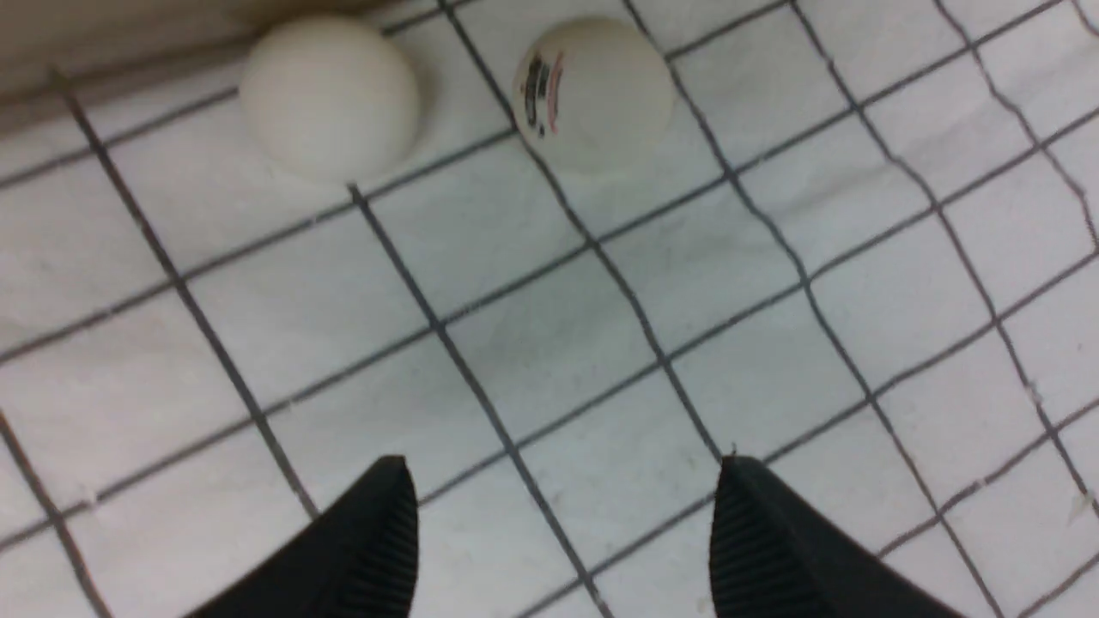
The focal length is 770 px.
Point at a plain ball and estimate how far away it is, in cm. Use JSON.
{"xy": [330, 94], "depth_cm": 16.9}
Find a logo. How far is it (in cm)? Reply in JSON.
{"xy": [541, 94], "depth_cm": 18.2}
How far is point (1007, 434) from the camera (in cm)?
23.0
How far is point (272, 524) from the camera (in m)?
0.18
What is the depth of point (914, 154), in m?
0.24
